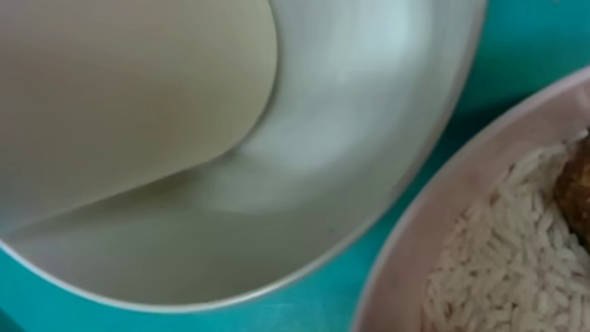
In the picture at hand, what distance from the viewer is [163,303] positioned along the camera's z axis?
0.081 metres

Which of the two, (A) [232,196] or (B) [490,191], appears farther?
(A) [232,196]

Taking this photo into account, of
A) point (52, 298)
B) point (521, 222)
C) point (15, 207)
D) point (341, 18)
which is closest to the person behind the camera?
point (15, 207)

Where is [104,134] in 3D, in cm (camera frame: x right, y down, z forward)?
(-2.5, -0.4, 6.7)

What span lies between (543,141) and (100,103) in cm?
7.9

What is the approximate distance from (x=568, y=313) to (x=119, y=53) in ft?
0.322

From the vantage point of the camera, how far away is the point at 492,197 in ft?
0.322

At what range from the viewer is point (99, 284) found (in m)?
0.089

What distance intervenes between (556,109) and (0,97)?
82mm

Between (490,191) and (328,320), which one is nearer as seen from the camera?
(490,191)

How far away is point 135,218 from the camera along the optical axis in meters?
0.108

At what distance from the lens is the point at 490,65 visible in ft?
0.353

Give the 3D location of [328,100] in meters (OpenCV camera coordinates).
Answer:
(0.009, -0.016, 0.119)

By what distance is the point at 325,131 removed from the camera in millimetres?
119

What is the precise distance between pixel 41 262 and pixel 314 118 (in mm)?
66

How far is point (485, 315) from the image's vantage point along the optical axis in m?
0.100

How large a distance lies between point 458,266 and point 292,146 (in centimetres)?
5.0

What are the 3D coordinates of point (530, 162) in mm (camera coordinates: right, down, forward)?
(49, -1, 94)

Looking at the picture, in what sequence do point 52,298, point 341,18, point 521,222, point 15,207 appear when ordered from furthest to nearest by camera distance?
point 52,298 > point 341,18 > point 521,222 > point 15,207

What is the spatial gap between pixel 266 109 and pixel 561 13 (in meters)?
0.073

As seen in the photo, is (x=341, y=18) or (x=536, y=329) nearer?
(x=536, y=329)

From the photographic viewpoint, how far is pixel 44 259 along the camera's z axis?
3.72 inches

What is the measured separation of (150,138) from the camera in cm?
7.9
